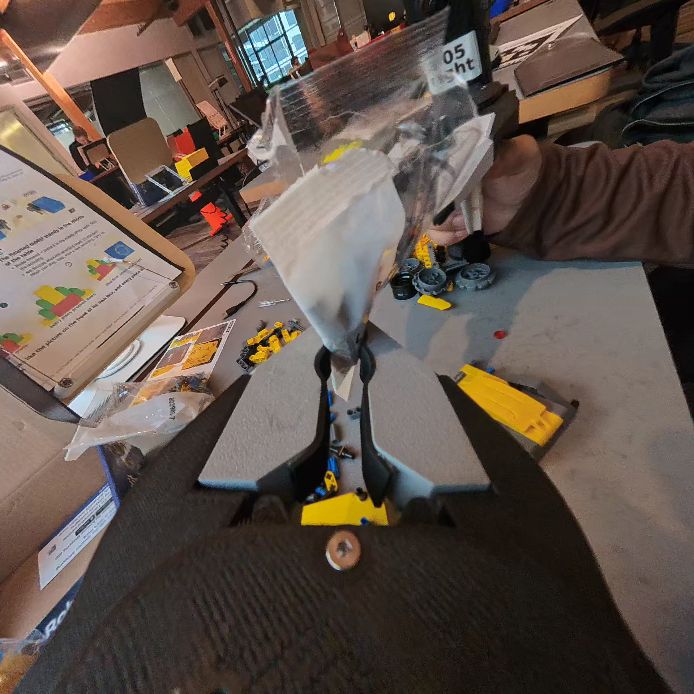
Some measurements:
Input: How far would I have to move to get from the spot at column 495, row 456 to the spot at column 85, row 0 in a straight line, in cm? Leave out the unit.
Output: 652.1
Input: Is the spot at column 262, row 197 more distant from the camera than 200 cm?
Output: no
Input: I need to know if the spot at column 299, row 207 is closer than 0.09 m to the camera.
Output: yes
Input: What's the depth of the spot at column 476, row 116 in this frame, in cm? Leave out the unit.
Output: 9.1
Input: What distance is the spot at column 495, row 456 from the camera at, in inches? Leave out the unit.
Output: 2.7
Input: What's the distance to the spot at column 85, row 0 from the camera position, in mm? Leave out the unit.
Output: 3632
